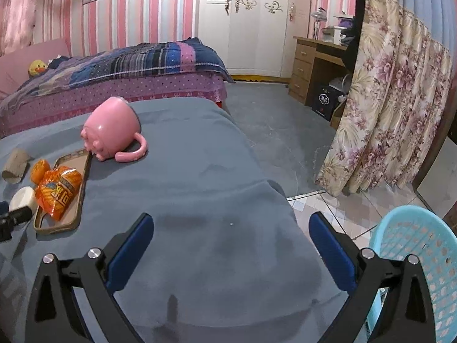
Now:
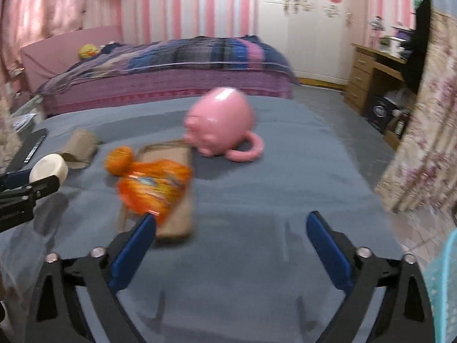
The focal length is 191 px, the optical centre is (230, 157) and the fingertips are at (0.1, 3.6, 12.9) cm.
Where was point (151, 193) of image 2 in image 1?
[52, 194]
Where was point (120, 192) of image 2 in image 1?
[36, 197]
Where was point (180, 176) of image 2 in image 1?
[68, 178]
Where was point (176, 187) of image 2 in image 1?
[66, 188]
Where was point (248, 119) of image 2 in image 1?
[132, 122]
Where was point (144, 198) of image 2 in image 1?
[47, 199]
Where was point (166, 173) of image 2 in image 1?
[61, 177]
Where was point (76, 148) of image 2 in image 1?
[13, 165]
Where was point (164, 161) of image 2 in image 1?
[63, 168]
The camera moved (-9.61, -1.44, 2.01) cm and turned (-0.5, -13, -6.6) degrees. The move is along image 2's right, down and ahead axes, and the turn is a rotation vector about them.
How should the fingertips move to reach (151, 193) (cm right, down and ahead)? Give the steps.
In image 1: (52, 194)
Lens distortion: too large to triangulate
Depth by eye ~ 16.3 cm
Right of the camera ~ -7.3 cm
Down from the camera ~ 3.3 cm
Offset = (right, down, depth) - fingertips = (-7.3, 3.3, 16.3) - (0.1, 3.6, 12.9) = (-7.4, -0.3, 3.4) cm
Is that point where the fingertips would close? no
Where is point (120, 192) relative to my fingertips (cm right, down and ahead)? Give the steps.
In image 1: (36, 197)
Lens distortion: too large to triangulate
Depth by eye ~ 17.3 cm
Right of the camera ~ -11.5 cm
Down from the camera ~ 3.6 cm
Offset = (right, down, depth) - fingertips = (-11.5, 3.6, 17.3) - (0.1, 3.6, 12.9) = (-11.6, 0.0, 4.4) cm
Is that point where the fingertips would close? no
